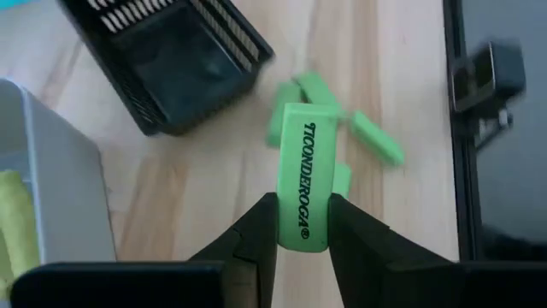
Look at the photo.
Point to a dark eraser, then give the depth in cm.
The camera can't see the dark eraser from here.
Camera-to-pixel <287, 33> range, in cm?
Its depth is about 27.9 cm.
Do you have the green Ticonderoga eraser in sight? Yes or no?
Yes
Camera-to-pixel <366, 17> range, in cm?
Maybe 28.6 cm.
